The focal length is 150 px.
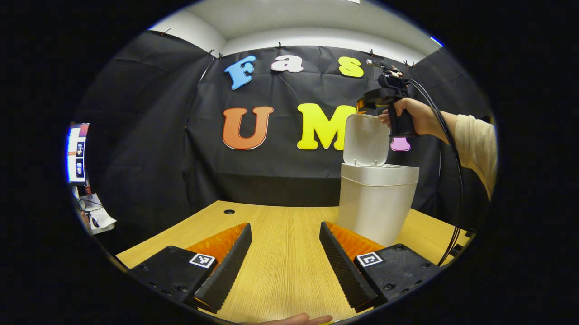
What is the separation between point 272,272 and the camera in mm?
229

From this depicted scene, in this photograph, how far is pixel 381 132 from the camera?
401 millimetres

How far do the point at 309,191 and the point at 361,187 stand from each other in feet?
1.423

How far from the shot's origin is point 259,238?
0.377 metres

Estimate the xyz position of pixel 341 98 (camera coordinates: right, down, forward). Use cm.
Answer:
(31.5, -45.3, 71.1)

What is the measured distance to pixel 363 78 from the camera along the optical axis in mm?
701

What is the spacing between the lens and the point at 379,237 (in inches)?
10.62

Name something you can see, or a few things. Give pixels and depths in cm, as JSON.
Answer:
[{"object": "pale wooden table", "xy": [280, 253], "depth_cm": 30.9}, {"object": "white plastic desktop bin", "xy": [377, 205], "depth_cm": 26.1}]

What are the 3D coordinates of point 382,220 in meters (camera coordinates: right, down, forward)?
(0.224, 0.145, 0.263)

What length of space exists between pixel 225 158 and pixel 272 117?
35.7cm

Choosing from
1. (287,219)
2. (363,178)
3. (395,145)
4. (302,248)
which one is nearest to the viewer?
(363,178)

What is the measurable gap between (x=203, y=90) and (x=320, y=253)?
1.116 m

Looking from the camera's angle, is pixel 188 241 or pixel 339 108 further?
pixel 339 108

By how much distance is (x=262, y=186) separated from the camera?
0.710 meters

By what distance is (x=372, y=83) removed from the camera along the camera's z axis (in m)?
0.699

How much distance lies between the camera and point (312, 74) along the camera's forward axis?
28.06 inches

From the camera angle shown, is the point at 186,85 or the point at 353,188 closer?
the point at 353,188

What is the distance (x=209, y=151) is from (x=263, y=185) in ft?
1.218
